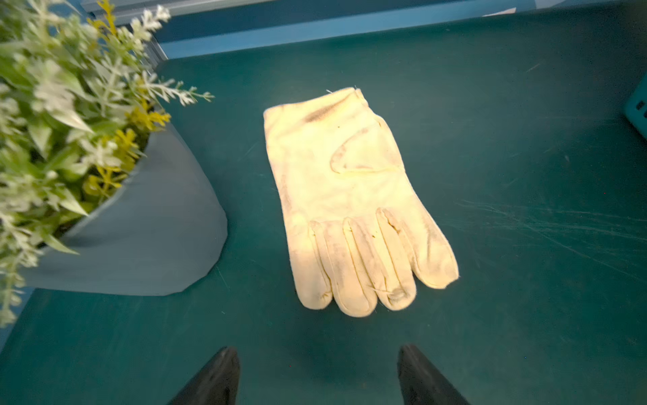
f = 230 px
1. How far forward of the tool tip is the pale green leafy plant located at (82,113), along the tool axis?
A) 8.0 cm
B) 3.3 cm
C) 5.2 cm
C
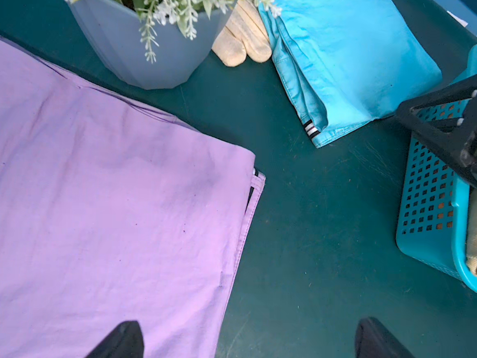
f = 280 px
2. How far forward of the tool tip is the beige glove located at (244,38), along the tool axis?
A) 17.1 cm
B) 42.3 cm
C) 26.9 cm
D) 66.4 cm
C
